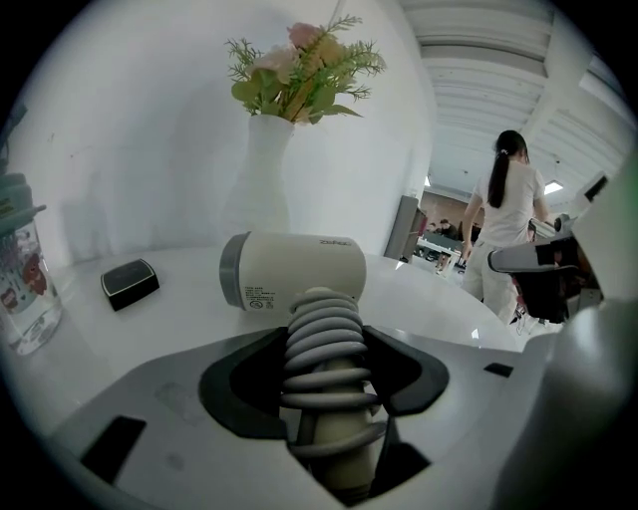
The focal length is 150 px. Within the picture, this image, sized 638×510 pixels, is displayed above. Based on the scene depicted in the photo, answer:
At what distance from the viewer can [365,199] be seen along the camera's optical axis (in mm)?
649

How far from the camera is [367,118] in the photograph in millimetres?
443

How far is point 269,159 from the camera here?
15.2cm

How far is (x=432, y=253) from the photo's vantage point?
3.466m

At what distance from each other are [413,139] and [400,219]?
2.055ft

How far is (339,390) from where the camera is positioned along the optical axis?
0.065 metres

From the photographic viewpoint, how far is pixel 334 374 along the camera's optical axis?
0.229ft

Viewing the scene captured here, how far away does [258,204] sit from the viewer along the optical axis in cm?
16.0

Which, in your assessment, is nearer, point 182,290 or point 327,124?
point 182,290

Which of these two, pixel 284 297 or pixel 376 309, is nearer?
pixel 284 297

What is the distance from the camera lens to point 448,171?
9.604ft

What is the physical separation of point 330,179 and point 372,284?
351 millimetres

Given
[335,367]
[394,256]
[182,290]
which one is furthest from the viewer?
[394,256]

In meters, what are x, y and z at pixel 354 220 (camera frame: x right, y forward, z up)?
(0.147, 0.644, 0.149)

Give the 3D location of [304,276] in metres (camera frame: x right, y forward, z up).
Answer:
(-0.013, 0.116, -0.017)

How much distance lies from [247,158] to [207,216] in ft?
0.561

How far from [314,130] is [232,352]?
1.519 feet

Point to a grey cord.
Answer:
(321, 340)
